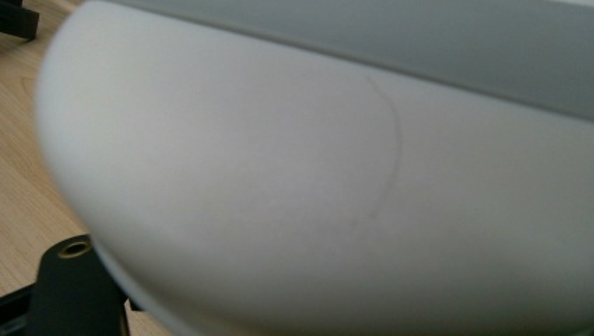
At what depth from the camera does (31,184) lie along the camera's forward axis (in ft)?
0.568

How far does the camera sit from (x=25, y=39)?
0.882ft

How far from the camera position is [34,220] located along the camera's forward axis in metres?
0.159

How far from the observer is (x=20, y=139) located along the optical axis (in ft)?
0.639

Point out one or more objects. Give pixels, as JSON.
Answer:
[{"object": "white bowl", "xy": [315, 184]}]

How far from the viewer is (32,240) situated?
5.98 inches

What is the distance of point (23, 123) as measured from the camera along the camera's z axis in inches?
8.02
